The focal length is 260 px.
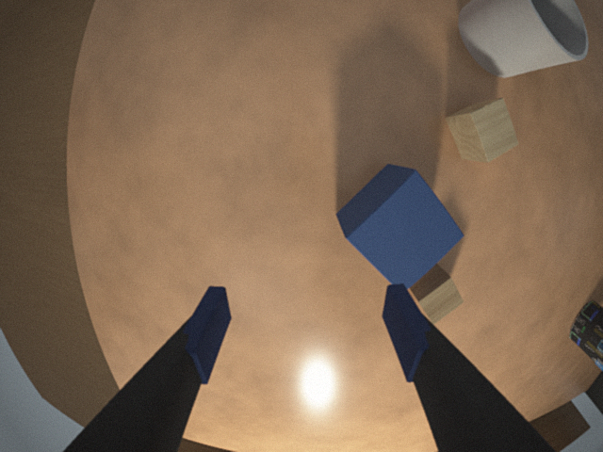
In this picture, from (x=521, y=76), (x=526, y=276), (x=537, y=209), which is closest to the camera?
(x=521, y=76)

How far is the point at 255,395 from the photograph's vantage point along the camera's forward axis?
0.247m

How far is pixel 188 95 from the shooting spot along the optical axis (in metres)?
0.160

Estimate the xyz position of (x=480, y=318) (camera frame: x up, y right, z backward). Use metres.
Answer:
(-0.096, 0.186, -0.210)

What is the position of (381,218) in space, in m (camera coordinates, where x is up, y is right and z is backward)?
(0.004, 0.042, -0.130)

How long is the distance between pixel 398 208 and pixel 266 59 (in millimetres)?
133

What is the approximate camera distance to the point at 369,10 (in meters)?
0.138

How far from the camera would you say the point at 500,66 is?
126 mm

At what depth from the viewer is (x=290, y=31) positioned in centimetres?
14.6

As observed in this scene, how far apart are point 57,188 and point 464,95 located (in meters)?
1.917

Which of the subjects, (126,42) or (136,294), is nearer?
(126,42)

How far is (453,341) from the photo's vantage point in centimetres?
21.8

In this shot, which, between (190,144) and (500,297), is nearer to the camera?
(190,144)

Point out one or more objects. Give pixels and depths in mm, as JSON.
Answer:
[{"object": "block", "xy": [399, 225], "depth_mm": 130}, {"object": "mug", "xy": [511, 46], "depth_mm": 99}, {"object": "cube", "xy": [436, 294], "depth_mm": 167}]

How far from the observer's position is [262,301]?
20.7 centimetres

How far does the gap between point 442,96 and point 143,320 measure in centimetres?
34.0

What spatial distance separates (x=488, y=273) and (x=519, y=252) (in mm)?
43

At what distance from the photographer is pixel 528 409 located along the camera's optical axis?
28.9 cm
